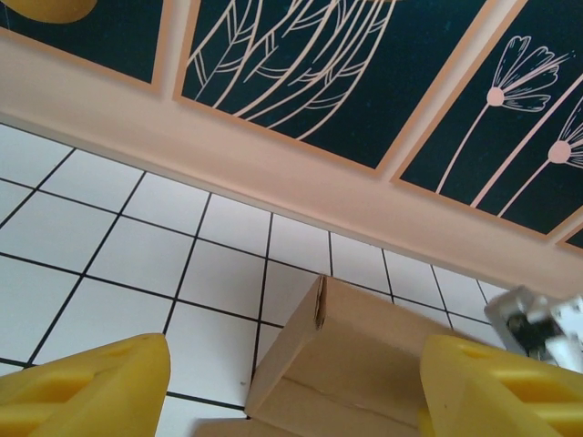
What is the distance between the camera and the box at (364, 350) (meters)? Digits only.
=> 0.293
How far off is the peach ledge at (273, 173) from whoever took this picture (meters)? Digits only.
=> 0.574
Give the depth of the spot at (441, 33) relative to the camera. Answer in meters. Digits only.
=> 0.434
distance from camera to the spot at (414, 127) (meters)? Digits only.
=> 0.515
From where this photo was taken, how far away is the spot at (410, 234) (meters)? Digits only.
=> 0.646
